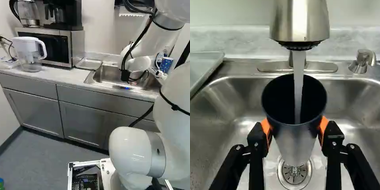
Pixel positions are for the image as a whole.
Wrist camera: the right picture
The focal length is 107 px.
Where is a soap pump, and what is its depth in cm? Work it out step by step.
Location: (362, 61)
Endpoints: (357, 73), (370, 50)
Span in the image = √((370 - 357)² + (73 - 50)²) = 26 px
Physical span ≈ 7.5 cm
Distance = focal length × physical span / span in the image = 107 × 7.5 / 26 = 30.9 cm
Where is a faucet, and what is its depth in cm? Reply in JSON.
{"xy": [300, 18], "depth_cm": 7.8}
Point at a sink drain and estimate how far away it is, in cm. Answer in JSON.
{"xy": [294, 175], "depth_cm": 34.5}
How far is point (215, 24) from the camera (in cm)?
36.0
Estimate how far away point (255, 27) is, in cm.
35.2
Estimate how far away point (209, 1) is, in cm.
31.3
